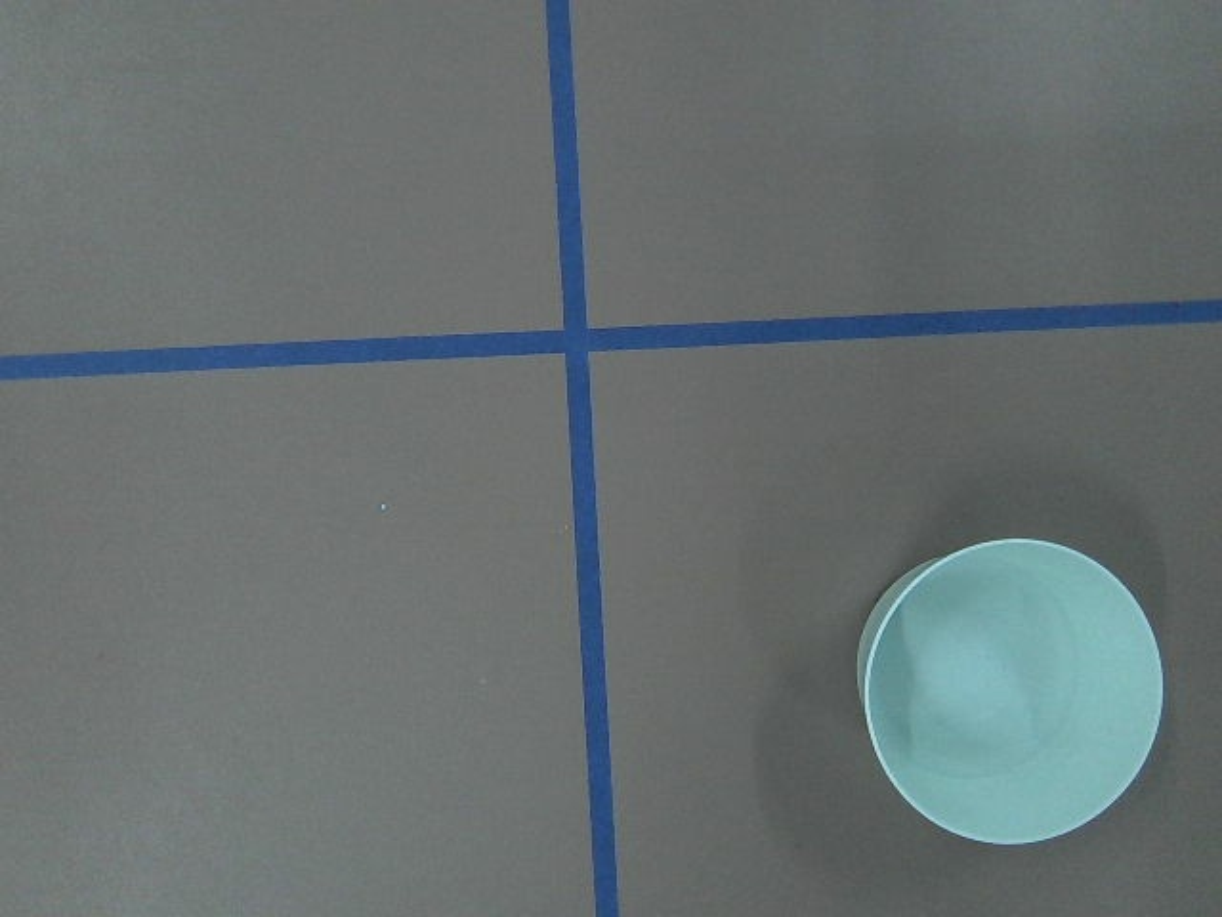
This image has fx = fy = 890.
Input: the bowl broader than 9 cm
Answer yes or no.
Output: yes
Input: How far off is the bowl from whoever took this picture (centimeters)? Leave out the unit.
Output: 39.0
